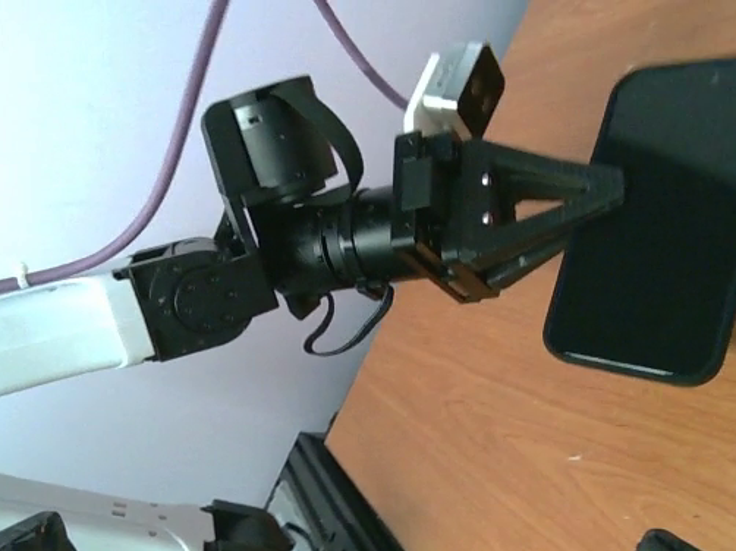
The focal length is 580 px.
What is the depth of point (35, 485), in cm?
36.9
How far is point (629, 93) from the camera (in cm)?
28.0
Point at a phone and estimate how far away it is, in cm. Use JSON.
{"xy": [654, 274], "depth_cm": 26.1}
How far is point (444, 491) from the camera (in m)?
0.443
